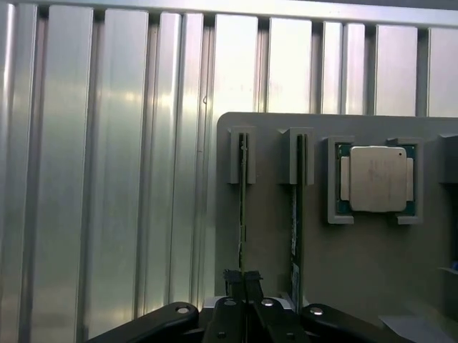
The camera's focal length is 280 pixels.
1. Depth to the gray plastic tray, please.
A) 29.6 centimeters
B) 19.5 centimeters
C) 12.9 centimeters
B
